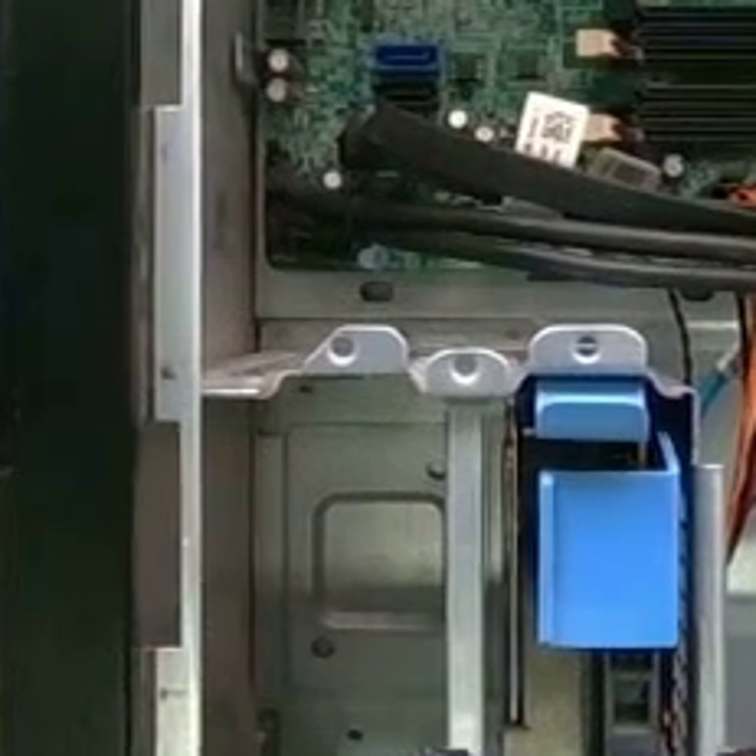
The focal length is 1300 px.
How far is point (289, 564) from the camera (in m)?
0.344
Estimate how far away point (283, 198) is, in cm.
31.1
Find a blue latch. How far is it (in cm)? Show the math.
Pixel: (610, 528)
Edges: (609, 380), (613, 648)
Apparent size = sqrt((613 - 609)^2 + (648 - 380)^2) = 268 px
True size ≈ 4.0 cm
Depth = focal length * true size / apparent size = 1300 * 4.0 / 268 = 19.4 cm
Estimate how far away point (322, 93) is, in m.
0.330
